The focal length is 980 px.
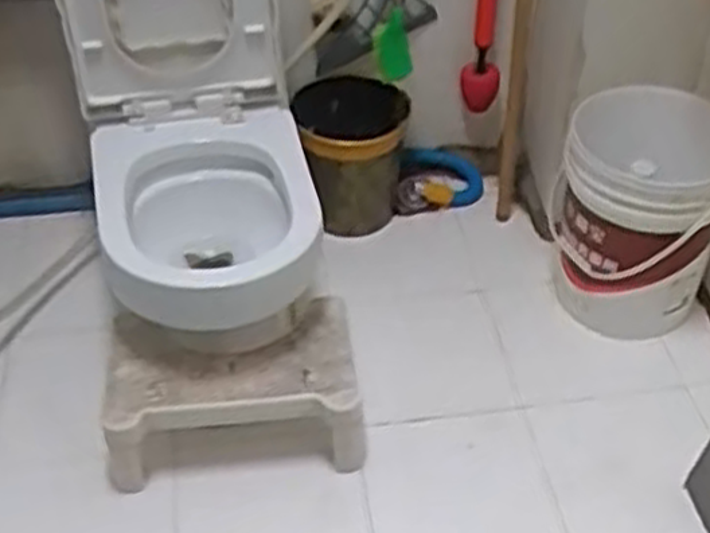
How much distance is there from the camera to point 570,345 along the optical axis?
1924 mm

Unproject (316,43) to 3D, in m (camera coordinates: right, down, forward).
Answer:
(-0.082, -0.479, 2.124)

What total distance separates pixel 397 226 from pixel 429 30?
0.452 m

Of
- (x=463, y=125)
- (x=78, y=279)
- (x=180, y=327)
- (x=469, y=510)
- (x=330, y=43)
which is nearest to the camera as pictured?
(x=180, y=327)

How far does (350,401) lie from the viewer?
160.2cm

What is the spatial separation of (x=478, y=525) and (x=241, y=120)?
86.6 cm

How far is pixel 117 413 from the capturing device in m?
1.516

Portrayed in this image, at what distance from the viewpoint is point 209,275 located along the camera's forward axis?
1483mm

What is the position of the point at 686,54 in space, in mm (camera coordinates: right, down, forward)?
(650, -415, 1913)

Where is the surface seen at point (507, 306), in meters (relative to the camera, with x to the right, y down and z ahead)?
(0.315, 0.082, 2.014)

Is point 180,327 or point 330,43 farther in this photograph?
point 330,43

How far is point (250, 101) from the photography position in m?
1.848

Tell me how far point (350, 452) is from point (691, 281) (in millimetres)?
747

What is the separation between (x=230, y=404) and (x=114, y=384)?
0.194 m

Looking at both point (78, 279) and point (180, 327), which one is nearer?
point (180, 327)

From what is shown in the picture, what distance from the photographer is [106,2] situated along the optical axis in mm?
1745

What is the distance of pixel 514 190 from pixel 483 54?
319 mm

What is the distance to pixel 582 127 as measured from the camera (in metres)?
1.910

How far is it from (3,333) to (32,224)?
0.451m

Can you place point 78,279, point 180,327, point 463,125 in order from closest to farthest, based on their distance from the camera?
point 180,327 < point 78,279 < point 463,125

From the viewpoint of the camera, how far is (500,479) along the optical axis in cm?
171.3

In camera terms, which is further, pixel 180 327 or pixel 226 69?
pixel 226 69

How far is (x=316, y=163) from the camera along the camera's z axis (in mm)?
2131
